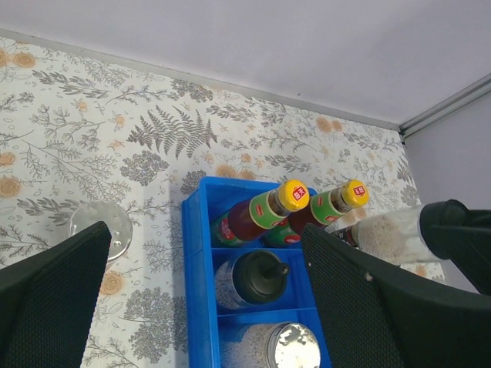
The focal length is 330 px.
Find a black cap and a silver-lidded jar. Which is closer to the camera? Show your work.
Black cap: at (260, 272), depth ≈ 37.9 cm
Silver-lidded jar: at (267, 345), depth ≈ 32.1 cm
Depths: 32.1 < 37.9
Closer to the camera: silver-lidded jar
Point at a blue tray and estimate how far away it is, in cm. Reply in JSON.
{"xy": [220, 192], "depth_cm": 46.8}
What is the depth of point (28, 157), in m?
0.435
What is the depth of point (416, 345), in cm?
6.7
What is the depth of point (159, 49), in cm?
56.2
